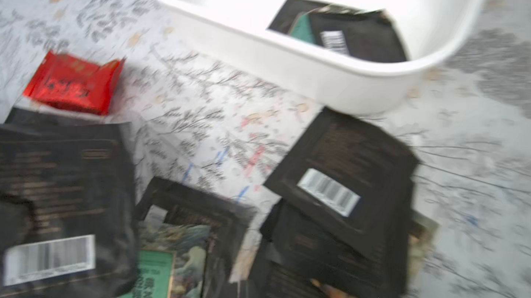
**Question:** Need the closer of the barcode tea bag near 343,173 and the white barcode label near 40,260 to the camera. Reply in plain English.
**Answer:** Comparing the barcode tea bag near 343,173 and the white barcode label near 40,260, the smaller distance from the camera belongs to the white barcode label.

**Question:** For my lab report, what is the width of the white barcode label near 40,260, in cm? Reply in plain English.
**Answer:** Measured across, the white barcode label near 40,260 comes to 1.6 cm.

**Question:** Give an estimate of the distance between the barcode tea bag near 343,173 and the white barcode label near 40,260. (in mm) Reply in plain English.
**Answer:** The real-world distance between the barcode tea bag near 343,173 and the white barcode label near 40,260 is approximately 180 mm.

